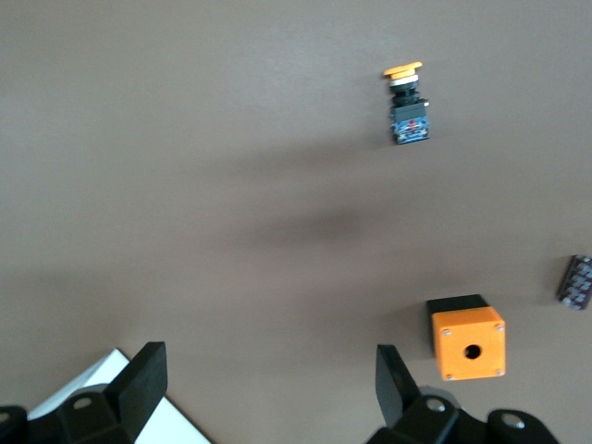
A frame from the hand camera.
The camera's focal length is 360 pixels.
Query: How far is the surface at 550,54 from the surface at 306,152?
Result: 27.8 centimetres
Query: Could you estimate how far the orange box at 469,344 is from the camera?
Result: 41.8 centimetres
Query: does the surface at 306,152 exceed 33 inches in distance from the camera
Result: no
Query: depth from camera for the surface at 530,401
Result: 51.3 centimetres
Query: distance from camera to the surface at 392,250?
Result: 45.5 centimetres
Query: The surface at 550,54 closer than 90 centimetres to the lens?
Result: yes
